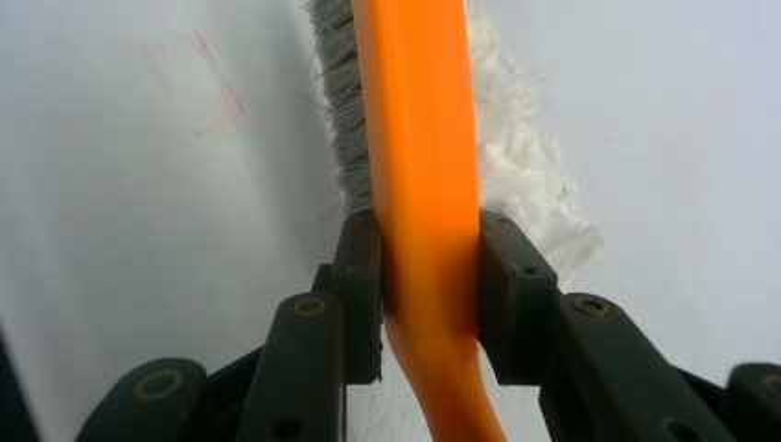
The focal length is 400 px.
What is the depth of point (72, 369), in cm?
15.6
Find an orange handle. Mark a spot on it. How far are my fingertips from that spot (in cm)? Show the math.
Where the fingertips would meet: at (421, 244), depth ≈ 11.2 cm
Orange handle: at (411, 32), depth ≈ 8.1 cm
Forward = object depth - fingertip depth = 8.1 - 11.2 = -3.1 cm
Right of the fingertips ≈ -0.4 cm
Down from the fingertips ≈ -4.5 cm
Straight-line distance = √(forward² + right² + down²) = √((-3.1)² + (-0.4)² + (-4.5)²) = 5.5 cm
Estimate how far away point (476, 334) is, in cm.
9.2
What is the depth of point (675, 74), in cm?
22.5
